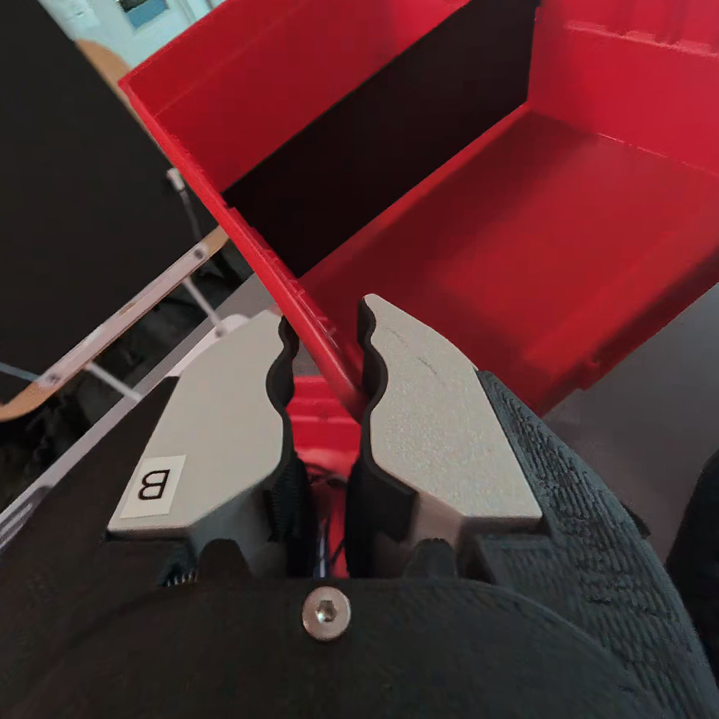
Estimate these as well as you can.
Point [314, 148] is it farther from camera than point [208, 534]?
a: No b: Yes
b

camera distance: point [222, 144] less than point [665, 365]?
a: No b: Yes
b

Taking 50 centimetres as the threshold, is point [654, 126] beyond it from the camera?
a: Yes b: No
b

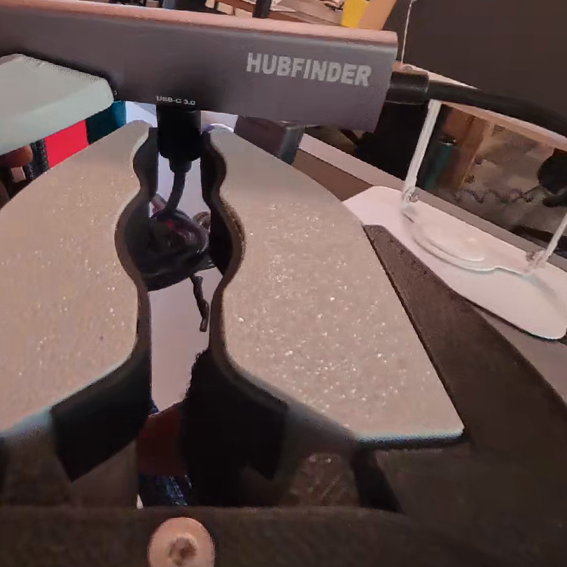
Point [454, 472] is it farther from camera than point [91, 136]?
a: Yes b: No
b

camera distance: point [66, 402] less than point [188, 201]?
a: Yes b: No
a

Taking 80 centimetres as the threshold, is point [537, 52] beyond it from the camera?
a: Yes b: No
b

